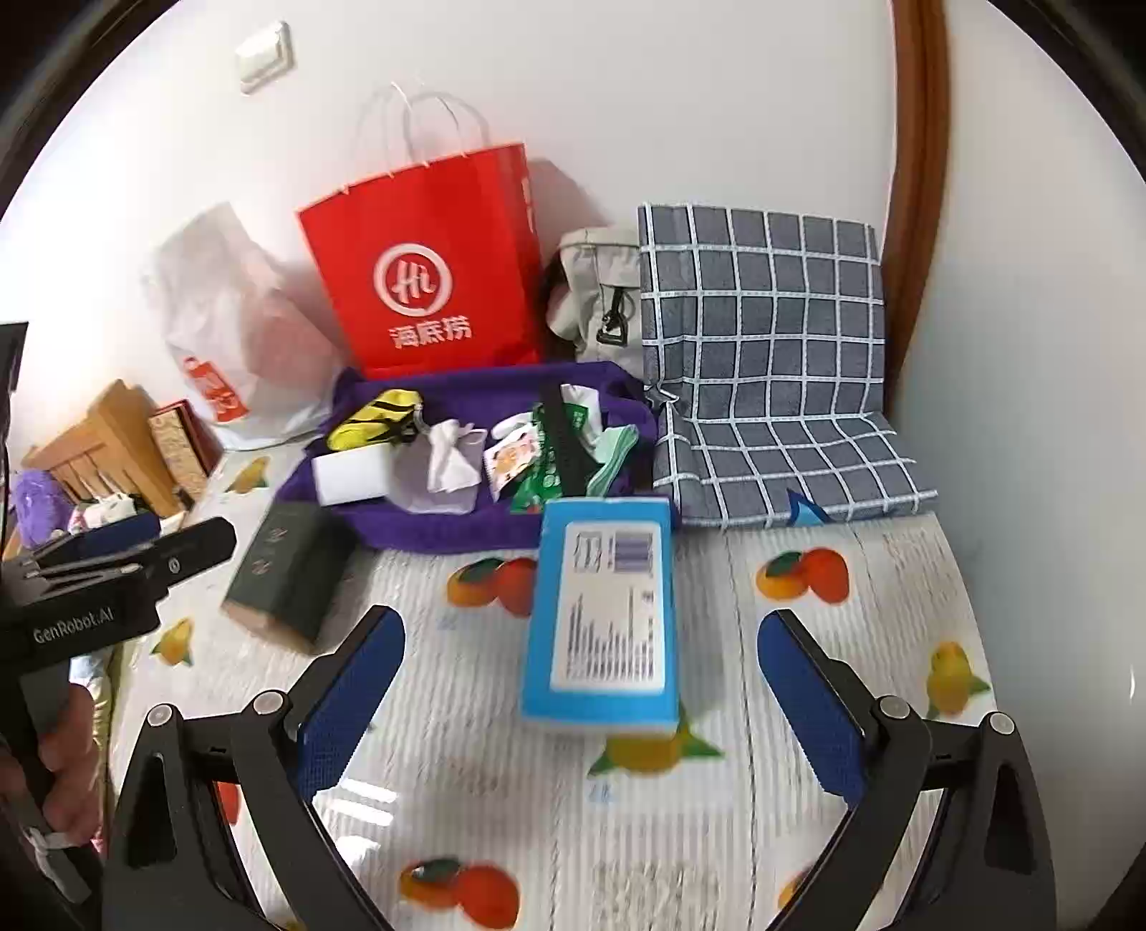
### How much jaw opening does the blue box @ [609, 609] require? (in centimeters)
8.9 cm

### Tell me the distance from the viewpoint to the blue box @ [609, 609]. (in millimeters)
259 mm

